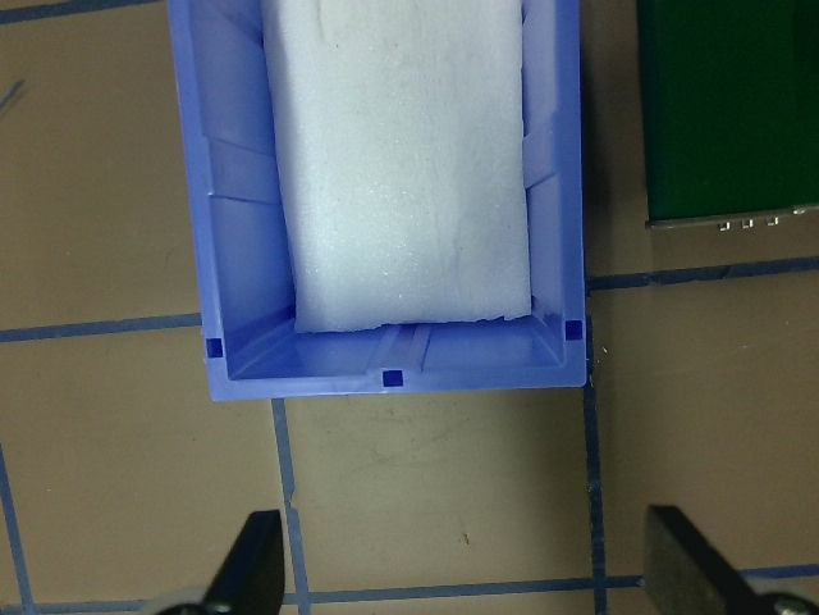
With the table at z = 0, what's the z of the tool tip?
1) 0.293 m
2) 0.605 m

1) 0.293 m

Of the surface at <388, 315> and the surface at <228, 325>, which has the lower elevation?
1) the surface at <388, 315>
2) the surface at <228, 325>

1) the surface at <388, 315>

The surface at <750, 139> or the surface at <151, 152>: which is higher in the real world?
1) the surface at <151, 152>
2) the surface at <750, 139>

2) the surface at <750, 139>

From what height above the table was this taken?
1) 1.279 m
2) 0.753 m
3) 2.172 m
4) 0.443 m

4) 0.443 m

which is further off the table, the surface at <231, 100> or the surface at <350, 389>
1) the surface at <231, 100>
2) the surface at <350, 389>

2) the surface at <350, 389>

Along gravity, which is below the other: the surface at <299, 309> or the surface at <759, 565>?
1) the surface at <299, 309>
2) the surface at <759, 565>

2) the surface at <759, 565>

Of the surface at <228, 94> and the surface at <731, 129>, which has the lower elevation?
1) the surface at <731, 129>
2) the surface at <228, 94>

1) the surface at <731, 129>

